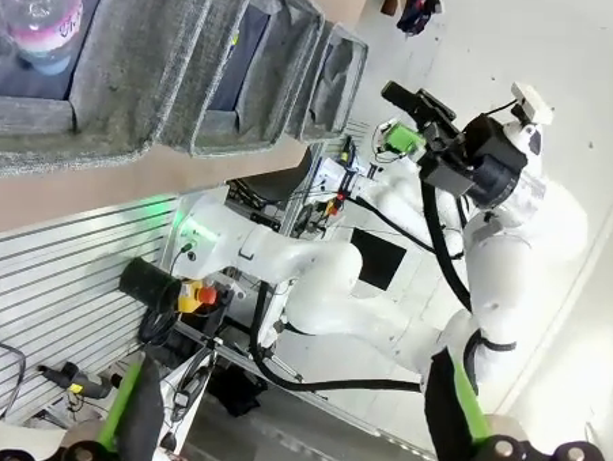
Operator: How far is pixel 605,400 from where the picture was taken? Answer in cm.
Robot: 228 cm.
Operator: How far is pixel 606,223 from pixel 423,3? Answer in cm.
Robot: 212 cm.
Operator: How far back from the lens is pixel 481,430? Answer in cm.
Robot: 10 cm.
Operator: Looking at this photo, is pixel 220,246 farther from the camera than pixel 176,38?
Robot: Yes.
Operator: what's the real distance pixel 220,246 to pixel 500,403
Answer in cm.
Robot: 349 cm.
